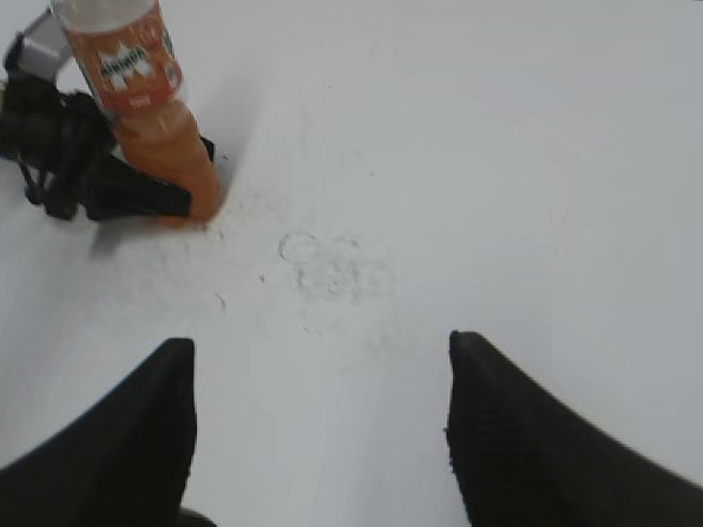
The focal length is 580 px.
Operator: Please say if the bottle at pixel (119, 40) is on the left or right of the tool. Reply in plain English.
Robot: Left for the bottle at pixel (119, 40).
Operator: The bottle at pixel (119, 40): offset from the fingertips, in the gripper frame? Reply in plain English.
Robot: Go 0.113 m to the left, 0.049 m up and 0.268 m forward.
